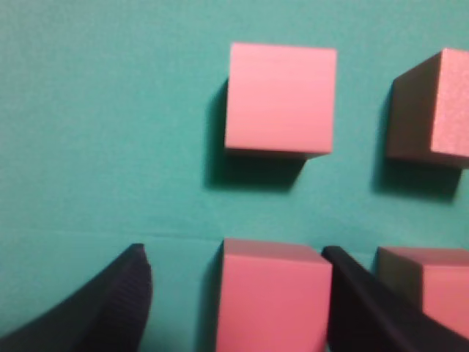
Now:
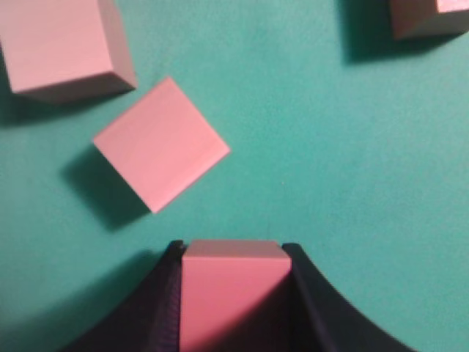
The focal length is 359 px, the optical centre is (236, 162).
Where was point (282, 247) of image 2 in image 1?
on the gripper
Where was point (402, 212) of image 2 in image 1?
out of view
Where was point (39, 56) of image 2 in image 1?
out of view
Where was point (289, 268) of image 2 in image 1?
on the gripper
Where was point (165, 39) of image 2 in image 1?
out of view
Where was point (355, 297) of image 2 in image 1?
out of view
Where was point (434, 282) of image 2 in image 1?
out of view
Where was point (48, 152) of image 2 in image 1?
out of view
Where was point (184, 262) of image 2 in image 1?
on the gripper
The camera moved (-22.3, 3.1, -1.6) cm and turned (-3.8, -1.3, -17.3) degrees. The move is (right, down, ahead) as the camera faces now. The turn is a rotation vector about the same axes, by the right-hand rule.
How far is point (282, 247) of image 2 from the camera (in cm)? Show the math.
In image 1: it moves with the camera, so can't triangulate
Depth by eye: about 11.3 cm
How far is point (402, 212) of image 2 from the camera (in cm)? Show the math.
In image 1: out of view, so can't triangulate
Depth by eye: about 14.2 cm
